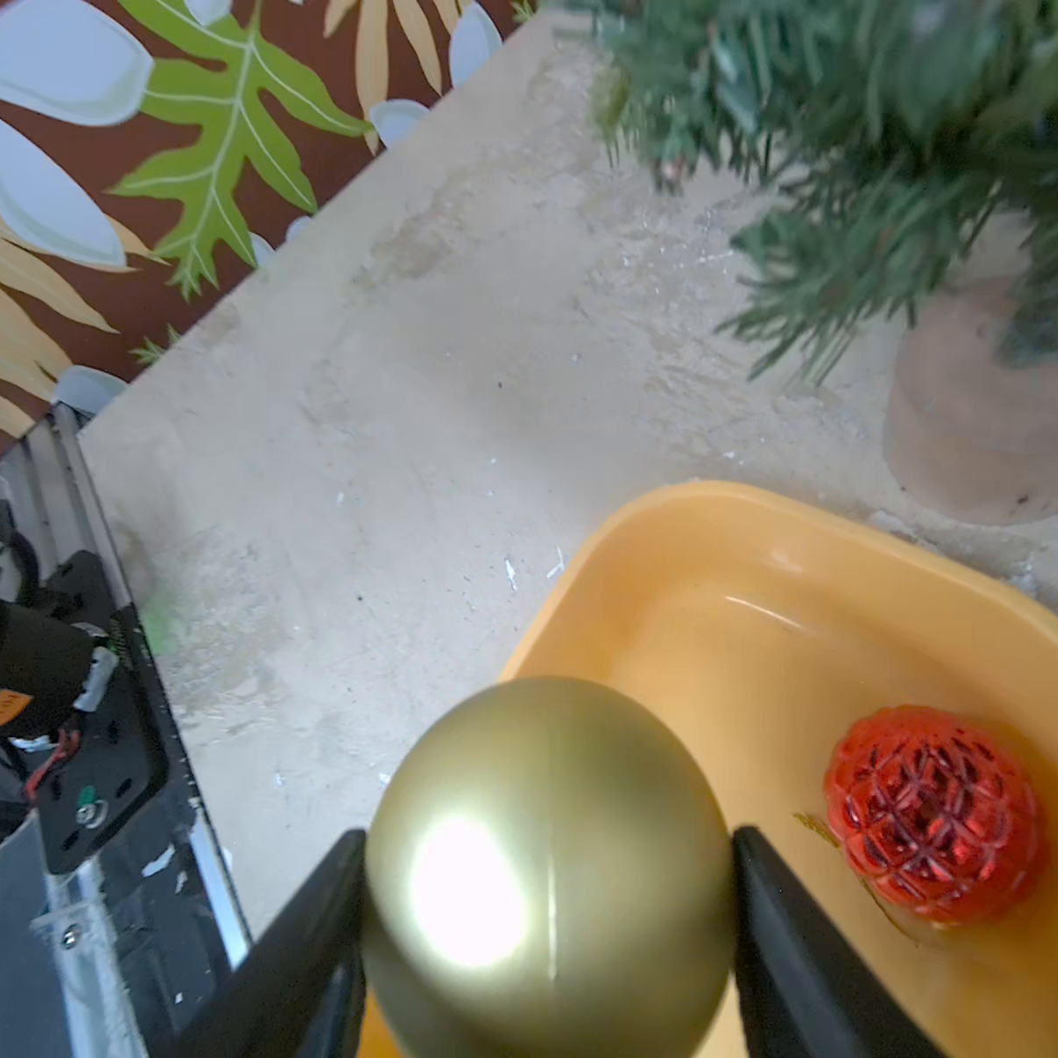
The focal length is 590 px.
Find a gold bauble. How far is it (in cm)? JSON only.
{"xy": [551, 887], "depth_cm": 7.1}
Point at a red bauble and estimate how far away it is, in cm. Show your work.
Location: (933, 813)
Endpoints: (870, 881), (1002, 748)
Size in pixels = √((1002 - 870)² + (881 - 748)²) = 187 px
True size ≈ 5.1 cm
Distance from the camera = focal length × true size / size in pixels = 590 × 5.1 / 187 = 16.1 cm
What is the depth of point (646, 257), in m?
0.370
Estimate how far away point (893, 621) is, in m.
0.200
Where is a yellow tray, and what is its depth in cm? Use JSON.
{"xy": [751, 611], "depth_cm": 24.6}
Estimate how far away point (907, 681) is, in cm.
21.2
